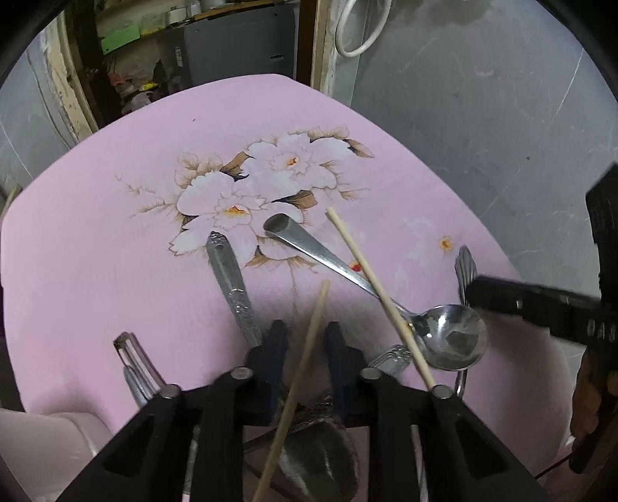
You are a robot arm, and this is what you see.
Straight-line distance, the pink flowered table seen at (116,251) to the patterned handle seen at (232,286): 0.11 meters.
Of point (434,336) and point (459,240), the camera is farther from point (459,240).
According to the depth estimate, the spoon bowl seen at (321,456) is 0.09 meters from the camera.
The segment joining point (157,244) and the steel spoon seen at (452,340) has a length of 0.21 meters.
